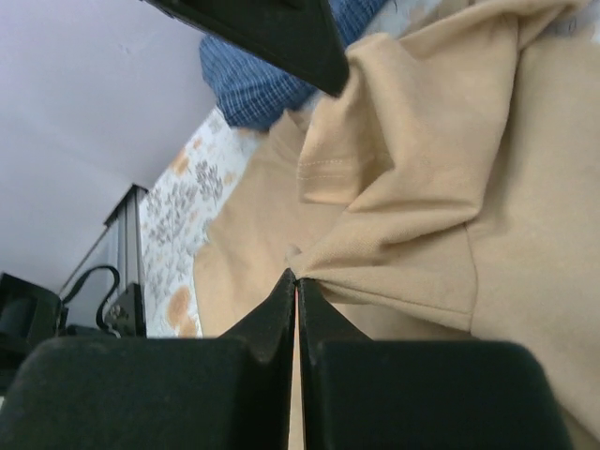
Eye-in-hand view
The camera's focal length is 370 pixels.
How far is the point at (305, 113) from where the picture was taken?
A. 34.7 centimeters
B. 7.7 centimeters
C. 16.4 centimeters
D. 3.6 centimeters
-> A.
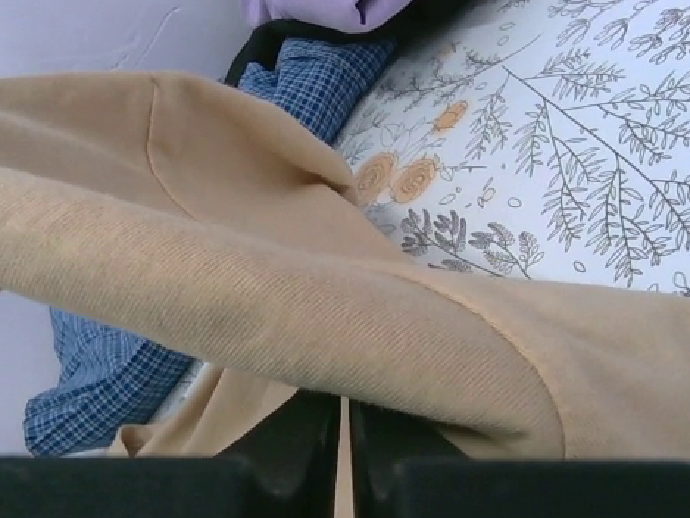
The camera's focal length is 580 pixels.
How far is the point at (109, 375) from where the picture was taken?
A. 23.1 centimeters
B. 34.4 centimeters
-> B.
